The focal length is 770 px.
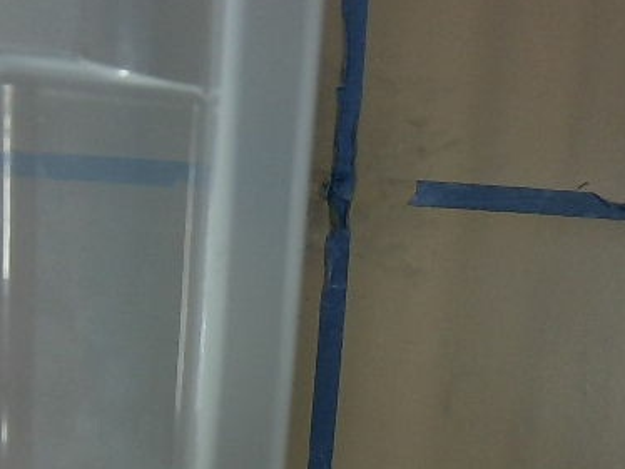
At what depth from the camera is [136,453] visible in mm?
319

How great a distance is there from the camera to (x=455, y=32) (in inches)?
11.74

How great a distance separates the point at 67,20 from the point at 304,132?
0.316 feet

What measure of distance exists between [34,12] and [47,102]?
0.033 metres

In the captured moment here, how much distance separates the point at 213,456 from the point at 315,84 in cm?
15.7

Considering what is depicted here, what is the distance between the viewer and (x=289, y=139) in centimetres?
30.3

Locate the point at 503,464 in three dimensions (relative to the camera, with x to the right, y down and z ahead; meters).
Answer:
(0.082, 0.098, 0.320)

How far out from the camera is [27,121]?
30.3 cm

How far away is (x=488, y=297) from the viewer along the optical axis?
311mm

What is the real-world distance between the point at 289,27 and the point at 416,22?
0.048m

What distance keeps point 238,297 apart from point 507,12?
15.2 cm

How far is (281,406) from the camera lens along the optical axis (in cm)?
31.6

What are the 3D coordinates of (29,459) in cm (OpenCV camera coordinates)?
(-11.7, 9.3, 31.9)

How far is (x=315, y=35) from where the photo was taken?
29.9cm

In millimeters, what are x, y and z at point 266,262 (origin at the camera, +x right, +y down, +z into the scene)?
(-18, 11, 309)

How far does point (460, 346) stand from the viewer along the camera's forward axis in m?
0.313

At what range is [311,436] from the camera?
0.318m

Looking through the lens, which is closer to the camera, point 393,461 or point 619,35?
point 619,35

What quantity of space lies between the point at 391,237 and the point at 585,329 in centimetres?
9.0

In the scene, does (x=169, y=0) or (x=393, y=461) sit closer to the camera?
(x=169, y=0)
